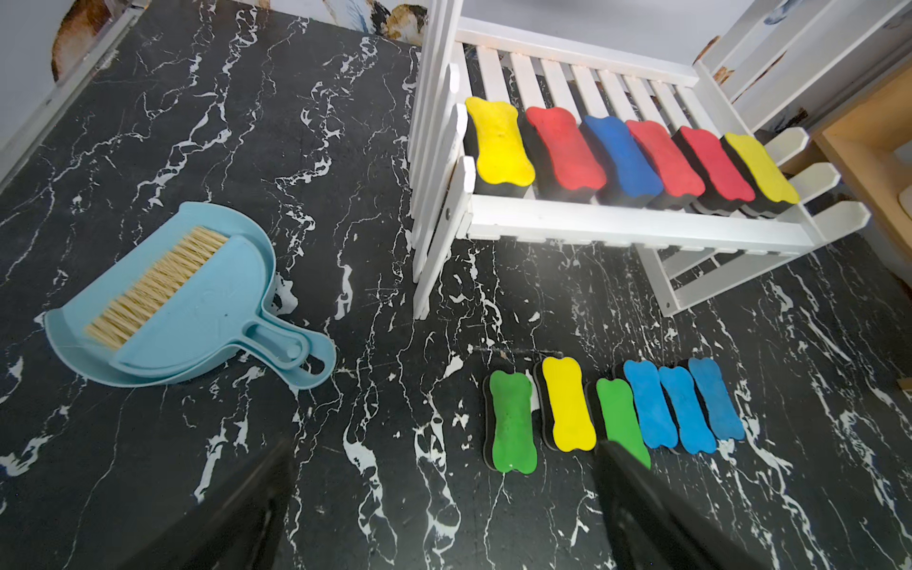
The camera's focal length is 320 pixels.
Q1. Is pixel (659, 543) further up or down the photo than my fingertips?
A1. Down.

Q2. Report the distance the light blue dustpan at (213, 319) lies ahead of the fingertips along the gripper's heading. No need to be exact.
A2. 14 cm.

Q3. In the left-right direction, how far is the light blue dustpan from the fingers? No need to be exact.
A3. Left: 18 cm.

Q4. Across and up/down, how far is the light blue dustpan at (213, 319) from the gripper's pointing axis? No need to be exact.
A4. Left: 18 cm, down: 5 cm.

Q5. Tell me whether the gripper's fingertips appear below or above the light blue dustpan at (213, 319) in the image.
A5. Below.

